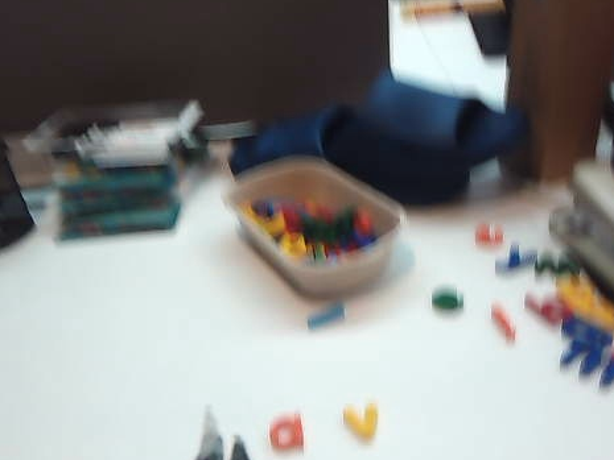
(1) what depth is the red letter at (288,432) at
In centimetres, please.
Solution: 38 cm
